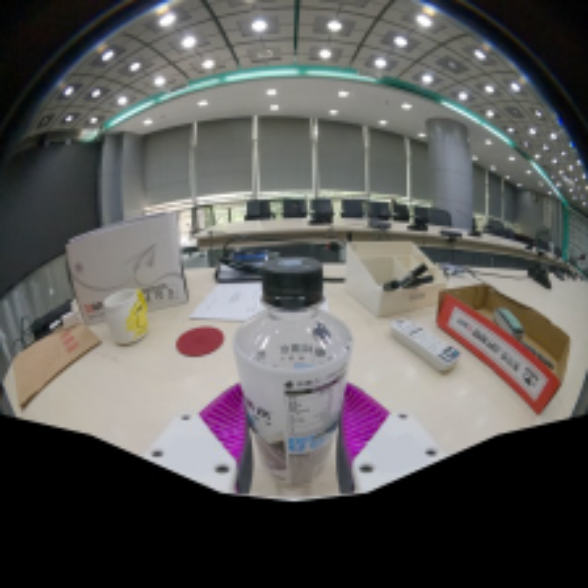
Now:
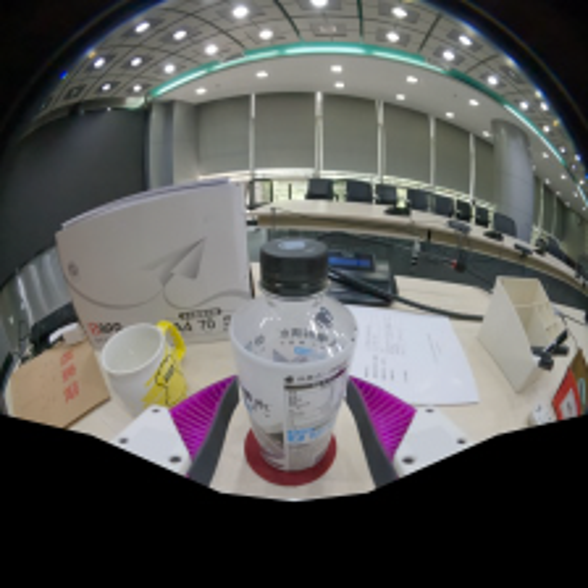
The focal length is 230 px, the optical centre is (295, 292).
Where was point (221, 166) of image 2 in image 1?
[166, 196]
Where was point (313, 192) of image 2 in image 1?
[251, 214]
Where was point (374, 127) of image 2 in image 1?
[308, 144]
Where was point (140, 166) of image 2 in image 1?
[93, 199]
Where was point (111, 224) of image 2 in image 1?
[106, 238]
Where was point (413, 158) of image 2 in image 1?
[347, 170]
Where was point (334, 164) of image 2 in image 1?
[271, 184]
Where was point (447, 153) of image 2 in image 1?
[381, 160]
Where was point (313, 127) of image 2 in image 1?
[250, 150]
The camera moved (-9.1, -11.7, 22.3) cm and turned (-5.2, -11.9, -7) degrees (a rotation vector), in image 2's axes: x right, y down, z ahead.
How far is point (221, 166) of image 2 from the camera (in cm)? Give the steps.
Match in image 1: (166, 196)
Lens distortion: too large to triangulate
Depth by eye ≈ 428.8 cm
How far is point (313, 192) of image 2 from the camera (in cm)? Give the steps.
Match in image 1: (251, 214)
Lens distortion: too large to triangulate
Depth by eye ≈ 428.5 cm
